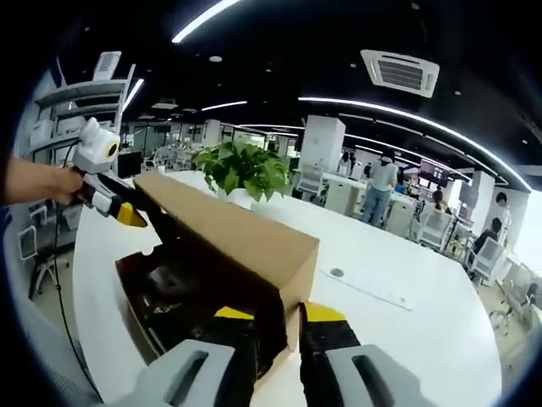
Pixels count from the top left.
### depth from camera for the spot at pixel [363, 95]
2.74 m

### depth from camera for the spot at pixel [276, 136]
5.52 m

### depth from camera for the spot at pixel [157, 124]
4.70 m

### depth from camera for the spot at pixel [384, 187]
2.34 m

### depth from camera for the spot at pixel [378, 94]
2.49 m

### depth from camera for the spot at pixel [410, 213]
2.45 m

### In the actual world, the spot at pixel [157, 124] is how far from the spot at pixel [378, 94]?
6.77 m

